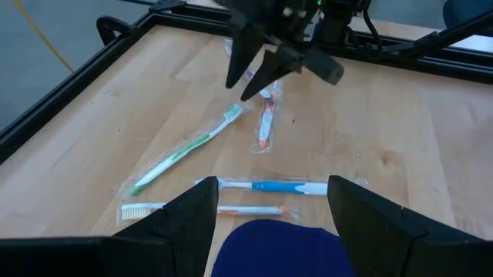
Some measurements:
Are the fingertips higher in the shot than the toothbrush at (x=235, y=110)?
no

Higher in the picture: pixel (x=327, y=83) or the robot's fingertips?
pixel (x=327, y=83)

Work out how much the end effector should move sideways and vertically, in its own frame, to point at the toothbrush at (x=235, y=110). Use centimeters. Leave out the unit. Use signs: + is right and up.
[-3.1, -2.8]

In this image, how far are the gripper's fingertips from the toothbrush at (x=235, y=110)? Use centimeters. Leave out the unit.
26.8

